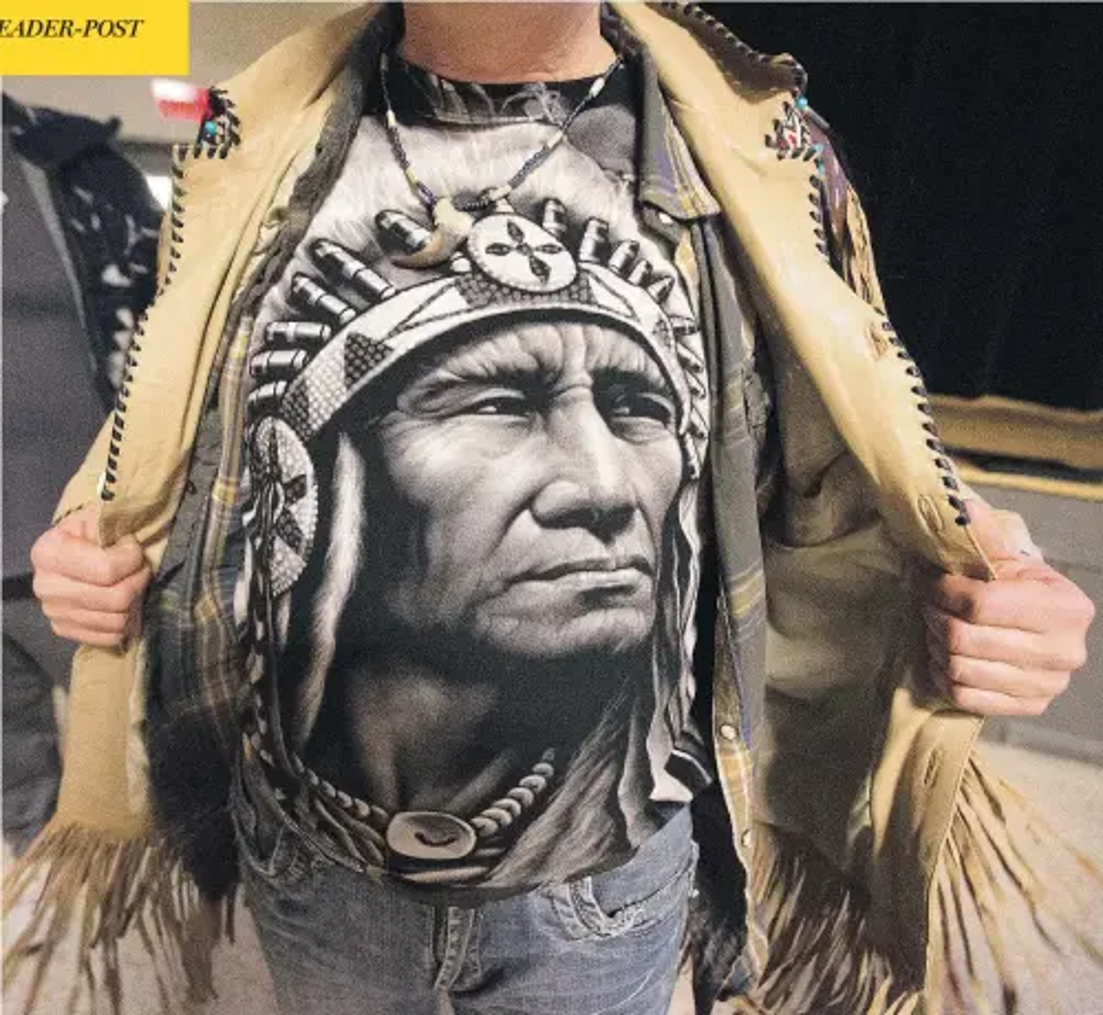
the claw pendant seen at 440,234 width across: 2.1 centimeters.
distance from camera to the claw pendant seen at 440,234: 90.1 centimeters.
